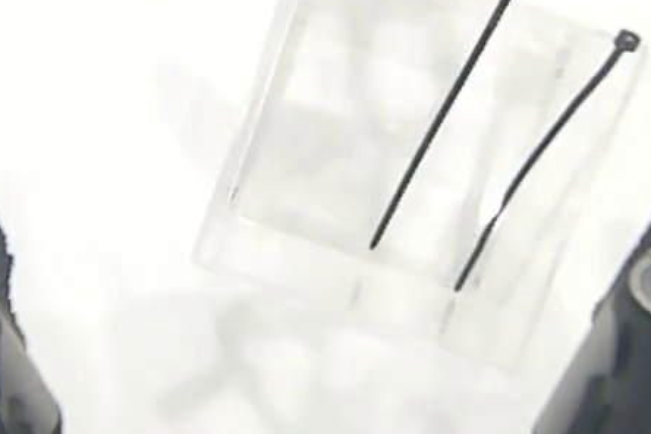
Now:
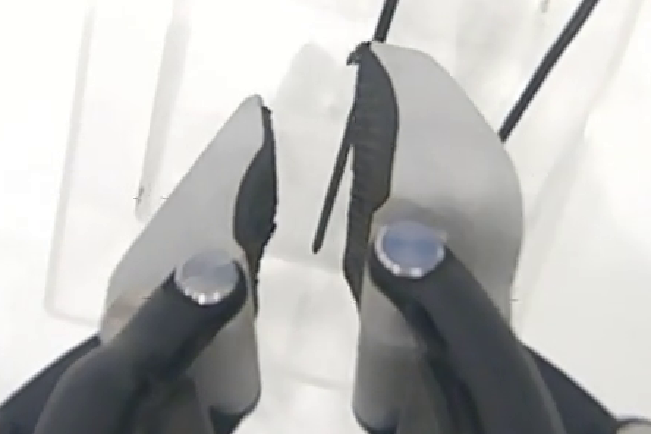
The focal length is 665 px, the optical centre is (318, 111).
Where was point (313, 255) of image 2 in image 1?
[369, 252]
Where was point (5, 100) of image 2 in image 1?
[133, 108]
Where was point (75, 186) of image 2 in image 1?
[180, 185]
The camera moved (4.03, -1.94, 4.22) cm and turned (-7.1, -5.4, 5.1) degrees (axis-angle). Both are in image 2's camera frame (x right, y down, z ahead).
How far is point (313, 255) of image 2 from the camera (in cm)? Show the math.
In image 1: (369, 252)
Lens distortion: small
Corrected for the turn = (369, 252) rotated by (7.1, 5.4, -5.1) degrees = (440, 161)
Shift in x = 440 − 313 = 127 px
Pixels from centre = 440 − 318 = 122 px
Depth = (focal length × move right − pixels from centre × move ahead) / shift = (665 × 4.03 − 122 × 4.22) / 127 = (2679.95 − 514.84) / 127 = 2165.11 / 127 = 17.0 cm
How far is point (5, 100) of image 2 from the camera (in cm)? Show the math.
In image 1: (133, 108)
Lens distortion: small
Corrected for the turn = (133, 108) rotated by (7.1, 5.4, -5.1) degrees = (195, 40)
Shift in x = 195 − 5 = 190 px
Pixels from centre = 195 − 318 = -123 px
Depth = (focal length × move right − pixels from centre × move ahead) / shift = (665 × 4.03 − (-123) × 4.22) / 190 = (2679.95 − (-519.06)) / 190 = 3199.01 / 190 = 16.8 cm
